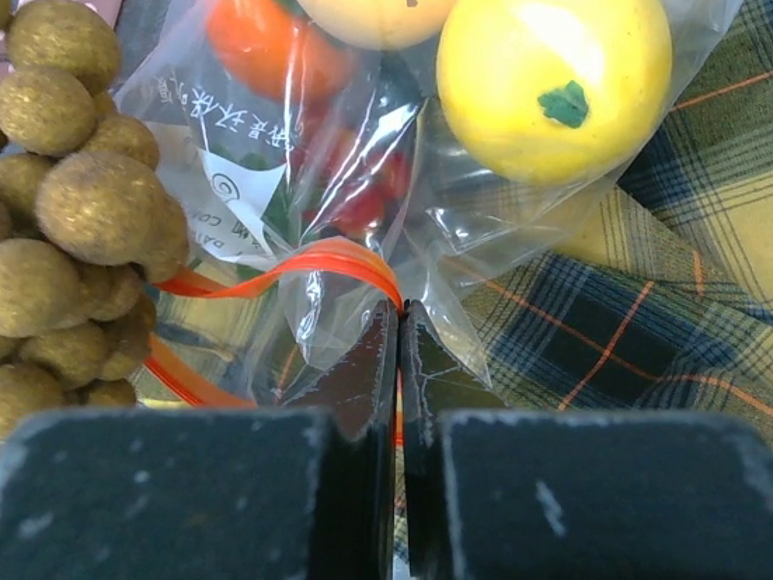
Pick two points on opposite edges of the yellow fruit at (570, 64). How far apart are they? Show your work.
Physical size: about 6.8 cm
Opposite edges: (438, 64), (671, 64)
Apparent size = 671 - 438 = 233 px
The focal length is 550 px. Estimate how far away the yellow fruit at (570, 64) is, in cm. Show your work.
Distance from the camera = focal length * physical size / apparent size = 550 * 6.8 / 233 = 16.1 cm
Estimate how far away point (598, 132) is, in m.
0.16
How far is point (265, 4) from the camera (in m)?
0.19
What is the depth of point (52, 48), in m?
0.13
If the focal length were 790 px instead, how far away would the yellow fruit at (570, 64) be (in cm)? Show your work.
Distance from the camera = focal length * physical size / apparent size = 790 * 6.8 / 233 = 23.1 cm
